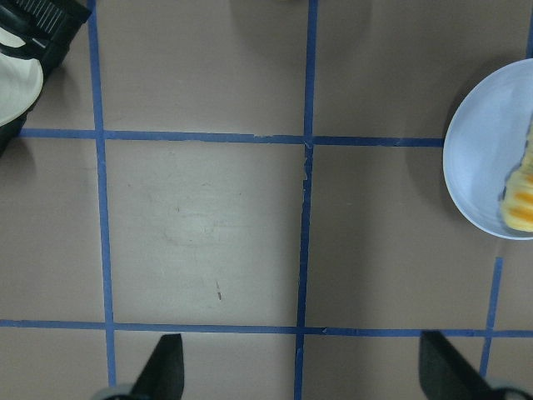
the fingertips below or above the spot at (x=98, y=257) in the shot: below
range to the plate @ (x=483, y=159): 0.448m
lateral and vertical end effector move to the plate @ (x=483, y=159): right by 0.234m, up by 0.073m
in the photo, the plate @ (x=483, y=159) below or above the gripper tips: above
